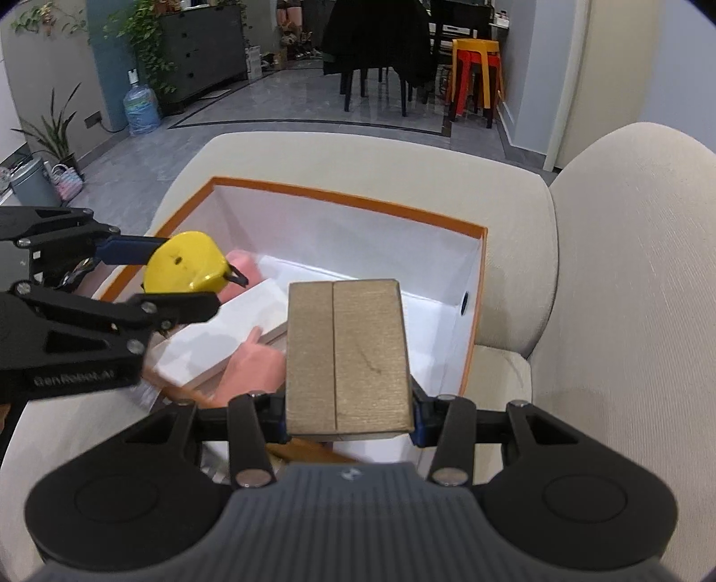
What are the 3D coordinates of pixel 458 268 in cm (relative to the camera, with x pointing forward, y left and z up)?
(30.4, -9.9, 3.5)

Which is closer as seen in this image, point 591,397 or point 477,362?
point 591,397

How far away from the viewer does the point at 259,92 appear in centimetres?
254.5

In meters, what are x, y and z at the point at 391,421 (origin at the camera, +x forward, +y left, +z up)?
(0.091, -0.010, -0.033)

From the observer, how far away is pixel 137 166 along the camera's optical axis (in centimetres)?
165.0

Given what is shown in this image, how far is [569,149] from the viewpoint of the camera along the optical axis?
1.331 metres

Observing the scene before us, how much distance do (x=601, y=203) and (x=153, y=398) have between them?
1.663 ft

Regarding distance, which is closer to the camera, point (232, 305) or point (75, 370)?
point (75, 370)

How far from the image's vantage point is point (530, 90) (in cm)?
120.0

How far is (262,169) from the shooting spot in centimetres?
44.6

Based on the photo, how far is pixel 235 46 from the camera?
2.575m

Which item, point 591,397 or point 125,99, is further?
point 125,99

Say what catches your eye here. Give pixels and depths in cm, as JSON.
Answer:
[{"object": "brown cardboard carton", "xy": [347, 354], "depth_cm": 10.5}, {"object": "orange box", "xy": [340, 204], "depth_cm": 30.0}, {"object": "white box", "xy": [224, 340], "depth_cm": 29.3}]

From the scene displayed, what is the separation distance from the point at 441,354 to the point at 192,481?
283 mm

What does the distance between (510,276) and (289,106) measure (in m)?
2.377

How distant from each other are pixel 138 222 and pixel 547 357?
1.548m

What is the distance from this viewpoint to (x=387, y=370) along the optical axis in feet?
0.327

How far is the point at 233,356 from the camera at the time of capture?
0.273 metres
